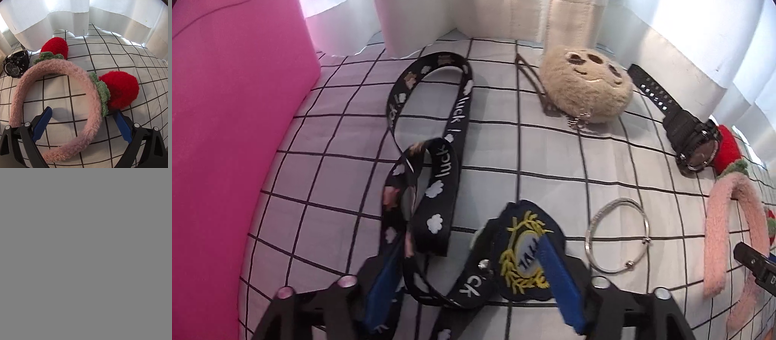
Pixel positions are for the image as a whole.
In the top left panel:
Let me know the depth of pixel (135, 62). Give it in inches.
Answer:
6.0 inches
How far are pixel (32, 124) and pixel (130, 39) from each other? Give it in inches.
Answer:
10.7 inches
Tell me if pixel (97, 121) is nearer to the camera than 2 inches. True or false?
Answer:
false
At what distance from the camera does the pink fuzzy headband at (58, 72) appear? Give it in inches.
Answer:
4.8 inches
